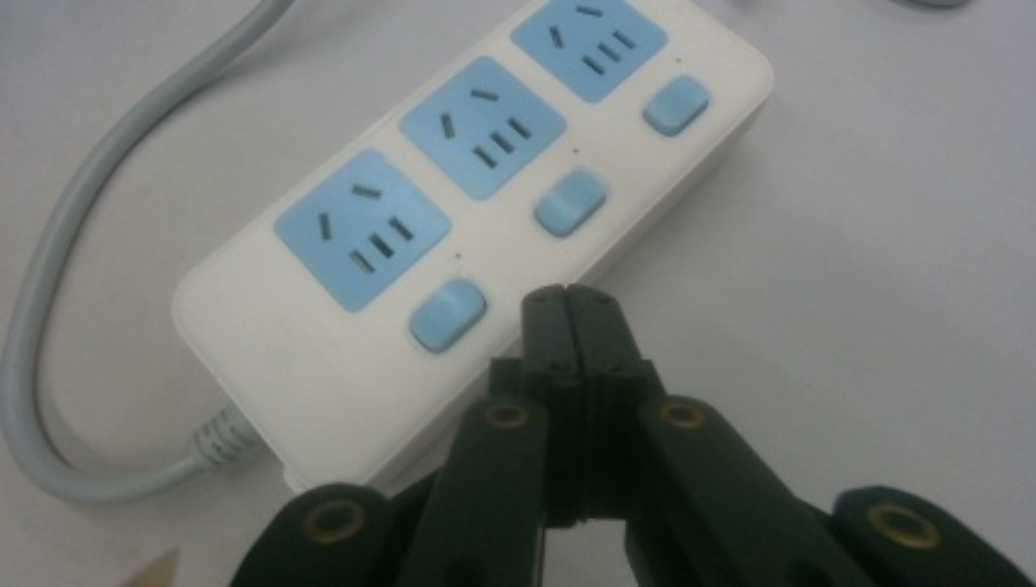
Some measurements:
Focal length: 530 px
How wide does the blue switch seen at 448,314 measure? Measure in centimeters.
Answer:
Maybe 1.2cm.
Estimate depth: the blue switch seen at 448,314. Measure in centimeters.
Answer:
I'd estimate 12.7cm.
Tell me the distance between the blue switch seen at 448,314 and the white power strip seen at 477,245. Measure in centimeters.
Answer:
Around 1.9cm.
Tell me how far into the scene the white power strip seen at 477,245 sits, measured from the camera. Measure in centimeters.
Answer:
That's 13.3cm.
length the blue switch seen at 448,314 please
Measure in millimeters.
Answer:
Maybe 19mm.
